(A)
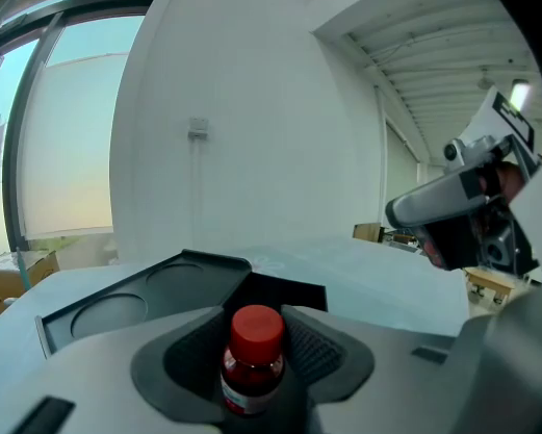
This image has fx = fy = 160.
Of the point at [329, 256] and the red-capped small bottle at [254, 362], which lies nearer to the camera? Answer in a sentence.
Of the red-capped small bottle at [254, 362] and the point at [329, 256], the one nearer the lens is the red-capped small bottle at [254, 362].

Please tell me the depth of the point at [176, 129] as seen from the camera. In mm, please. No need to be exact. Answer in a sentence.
The camera sees the point at [176, 129] at a depth of 567 millimetres.

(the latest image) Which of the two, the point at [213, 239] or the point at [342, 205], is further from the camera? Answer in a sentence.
For the point at [213, 239] versus the point at [342, 205], the deeper object is the point at [342, 205].

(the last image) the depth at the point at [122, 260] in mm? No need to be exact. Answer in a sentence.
The distance from the camera to the point at [122, 260] is 479 millimetres.

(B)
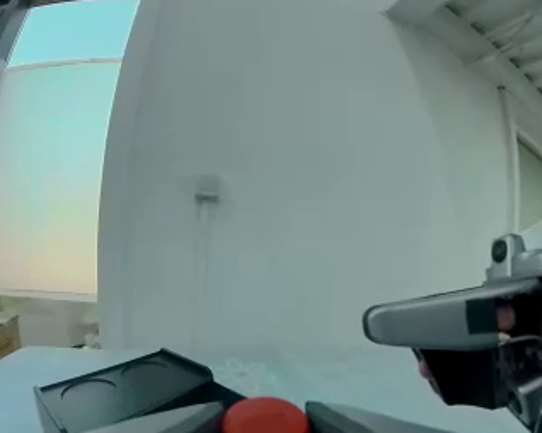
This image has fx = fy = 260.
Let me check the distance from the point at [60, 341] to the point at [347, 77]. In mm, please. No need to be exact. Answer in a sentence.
The segment joining the point at [60, 341] and the point at [347, 77] has a length of 2085 millimetres.

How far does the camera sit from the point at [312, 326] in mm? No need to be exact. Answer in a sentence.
The depth of the point at [312, 326] is 958 millimetres.

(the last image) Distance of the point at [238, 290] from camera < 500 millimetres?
nope

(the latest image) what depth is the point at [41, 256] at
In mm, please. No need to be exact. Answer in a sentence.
The point at [41, 256] sits 1023 millimetres from the camera.

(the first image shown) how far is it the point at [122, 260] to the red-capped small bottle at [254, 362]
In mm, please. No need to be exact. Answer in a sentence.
In the real scene, the point at [122, 260] and the red-capped small bottle at [254, 362] are separated by 749 millimetres, point to point.

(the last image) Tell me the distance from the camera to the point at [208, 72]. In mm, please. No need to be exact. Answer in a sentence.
The camera is separated from the point at [208, 72] by 971 millimetres.

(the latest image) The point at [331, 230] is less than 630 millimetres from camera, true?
nope

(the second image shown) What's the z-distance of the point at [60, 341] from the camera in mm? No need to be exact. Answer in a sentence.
The photo places the point at [60, 341] at a depth of 1148 millimetres.

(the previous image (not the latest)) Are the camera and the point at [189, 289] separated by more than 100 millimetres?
yep

